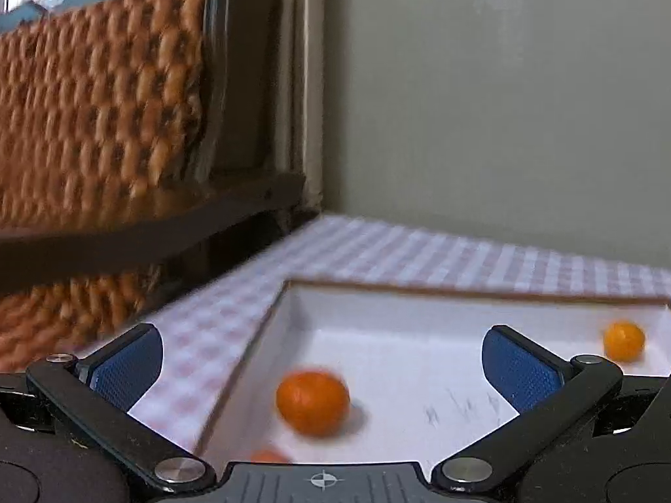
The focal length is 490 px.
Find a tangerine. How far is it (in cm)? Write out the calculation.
Pixel: (311, 398)
Edges: (275, 403), (349, 403)
Apparent size = 349 − 275 = 74 px
Physical size ≈ 4.1 cm
Depth = focal length × physical size ÷ apparent size = 490 × 4.1 ÷ 74 = 27.1 cm
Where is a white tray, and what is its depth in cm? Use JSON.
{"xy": [406, 348], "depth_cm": 35.6}
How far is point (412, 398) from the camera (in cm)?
29.9
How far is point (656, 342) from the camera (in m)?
0.329
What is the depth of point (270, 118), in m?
0.682
